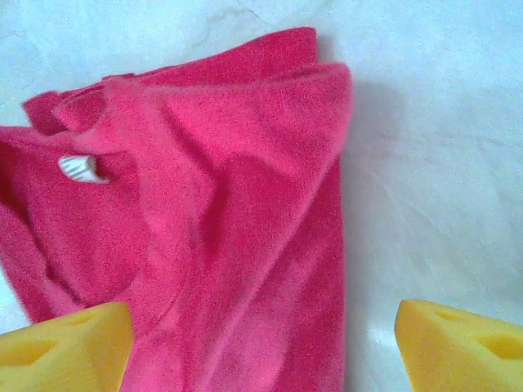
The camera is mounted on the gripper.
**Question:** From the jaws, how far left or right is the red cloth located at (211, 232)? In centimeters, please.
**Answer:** left 2 cm

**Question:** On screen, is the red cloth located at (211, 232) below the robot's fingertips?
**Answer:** no

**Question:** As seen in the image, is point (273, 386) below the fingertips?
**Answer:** yes

